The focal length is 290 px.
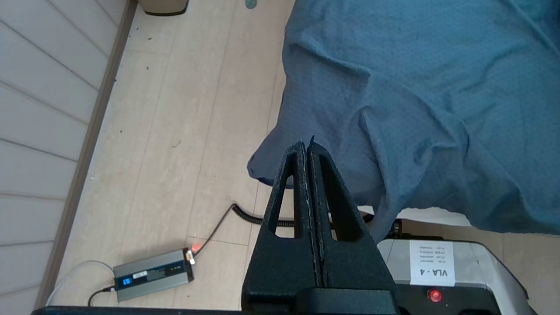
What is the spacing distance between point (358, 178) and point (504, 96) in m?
0.23

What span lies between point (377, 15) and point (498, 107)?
204 millimetres

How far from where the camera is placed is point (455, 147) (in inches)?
14.67

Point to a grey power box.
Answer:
[153,273]

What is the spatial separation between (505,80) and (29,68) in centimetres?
79.3

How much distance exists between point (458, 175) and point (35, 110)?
0.75 m

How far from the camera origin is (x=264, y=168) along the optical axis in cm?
50.1

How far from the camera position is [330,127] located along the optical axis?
0.37m

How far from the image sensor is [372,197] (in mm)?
398

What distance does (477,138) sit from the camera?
1.227 ft

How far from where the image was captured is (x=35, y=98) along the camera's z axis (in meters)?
0.55

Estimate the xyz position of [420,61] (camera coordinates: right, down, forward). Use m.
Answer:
(0.185, -0.127, 0.373)

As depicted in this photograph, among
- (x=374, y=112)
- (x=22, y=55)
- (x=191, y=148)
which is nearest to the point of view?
(x=374, y=112)

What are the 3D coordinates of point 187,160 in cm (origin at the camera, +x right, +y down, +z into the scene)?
(-25.9, 0.6, 79.5)

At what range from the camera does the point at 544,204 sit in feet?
1.26

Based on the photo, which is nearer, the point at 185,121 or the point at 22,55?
the point at 22,55

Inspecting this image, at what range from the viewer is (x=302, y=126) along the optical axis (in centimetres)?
37.9

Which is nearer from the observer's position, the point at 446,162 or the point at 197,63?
the point at 446,162
